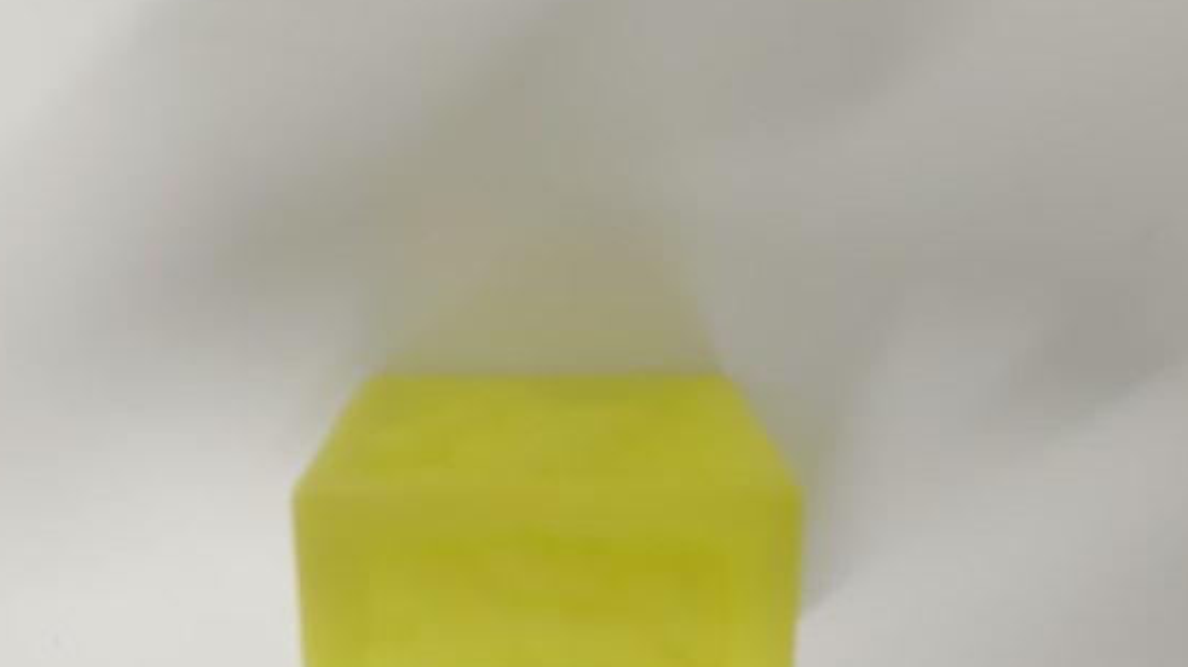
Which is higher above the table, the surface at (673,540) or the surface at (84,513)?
surface at (673,540)
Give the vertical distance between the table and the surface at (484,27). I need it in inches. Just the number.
0.0
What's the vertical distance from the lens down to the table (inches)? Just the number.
6.4
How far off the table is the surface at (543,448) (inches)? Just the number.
1.3
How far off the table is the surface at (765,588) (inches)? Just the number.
2.0
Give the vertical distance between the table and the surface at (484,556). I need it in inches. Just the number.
1.9
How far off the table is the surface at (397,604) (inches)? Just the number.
1.9
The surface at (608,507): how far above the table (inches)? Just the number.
1.9
